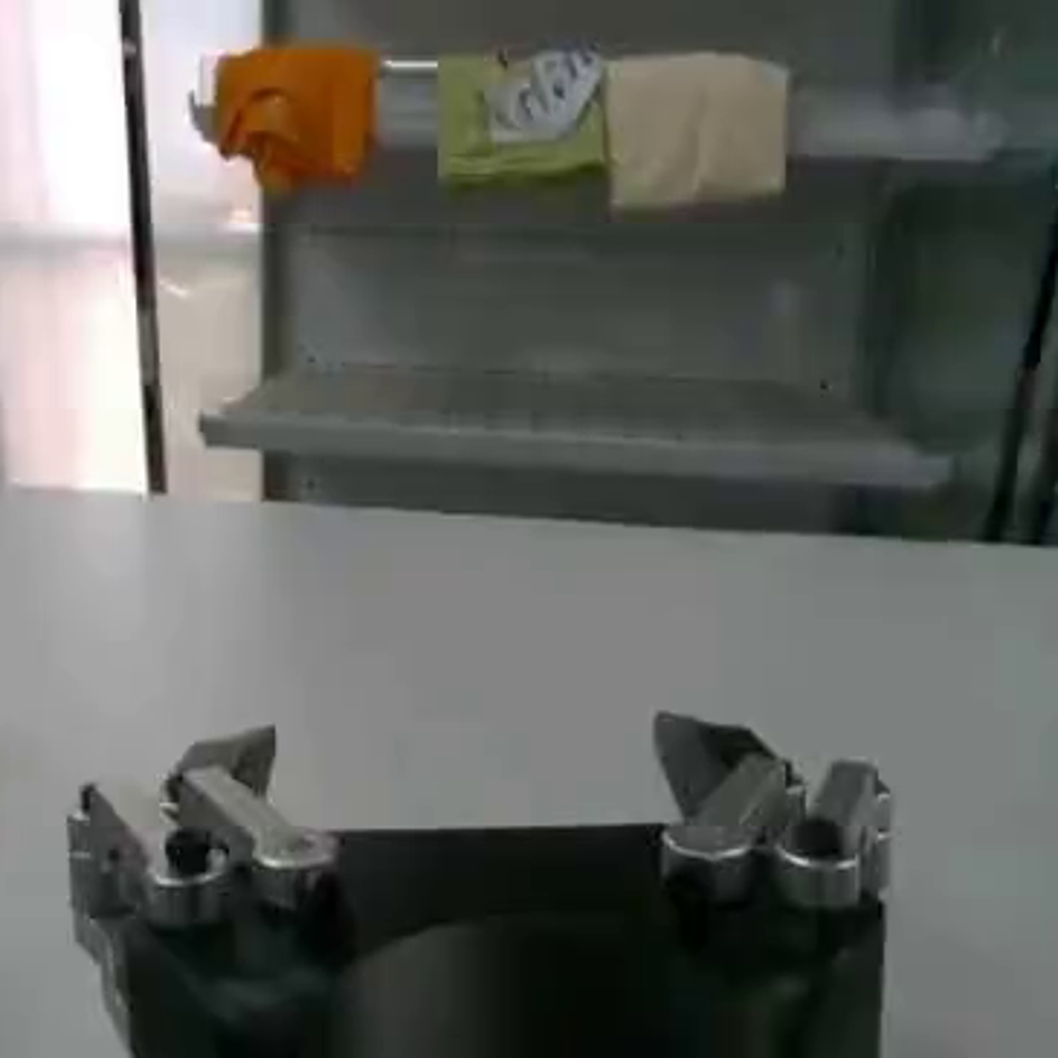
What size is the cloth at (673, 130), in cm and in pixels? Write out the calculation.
Physical size ~ 18.6 cm
Edge pixels: (610, 130), (784, 130)
Size in the image = 784 - 610 = 174 px
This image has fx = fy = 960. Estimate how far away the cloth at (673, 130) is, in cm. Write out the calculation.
Distance from the camera = focal length * physical size / size in the image = 960 * 18.6 / 174 = 102.6 cm
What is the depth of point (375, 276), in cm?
149.8
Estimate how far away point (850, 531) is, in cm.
147.9
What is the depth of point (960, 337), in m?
1.182
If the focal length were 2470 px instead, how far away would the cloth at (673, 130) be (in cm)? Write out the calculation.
Distance from the camera = focal length * physical size / size in the image = 2470 * 18.6 / 174 = 264.0 cm
